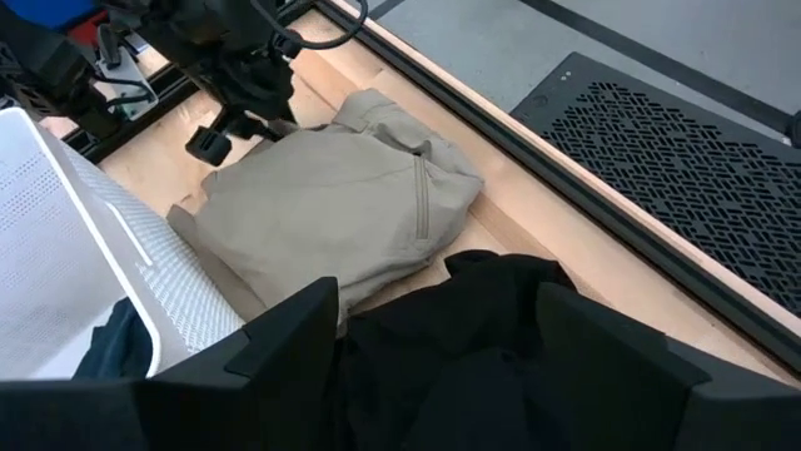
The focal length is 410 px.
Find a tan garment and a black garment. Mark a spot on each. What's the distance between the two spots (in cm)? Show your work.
Tan garment: at (341, 204), depth ≈ 40.4 cm
Black garment: at (118, 357), depth ≈ 35.1 cm
Gap in the image plane ≈ 23.1 cm
Depth gap = 40.4 − 35.1 = 5.3 cm
Total distance = √(gap in the image plane² + depth gap²) = √(23.1² + 5.3²) = 23.7 cm
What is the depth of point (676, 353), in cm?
6.8
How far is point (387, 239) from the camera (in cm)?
38.5
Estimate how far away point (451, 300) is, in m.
0.319
